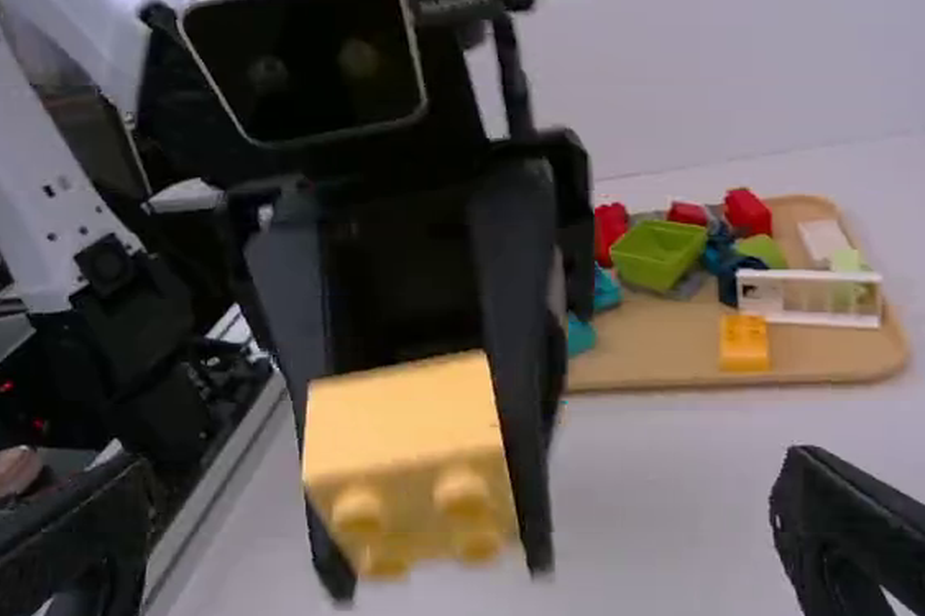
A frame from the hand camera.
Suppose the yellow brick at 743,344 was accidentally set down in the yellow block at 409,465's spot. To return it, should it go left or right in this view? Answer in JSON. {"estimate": "right"}
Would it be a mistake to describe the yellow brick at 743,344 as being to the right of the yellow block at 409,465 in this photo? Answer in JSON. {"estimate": "no"}
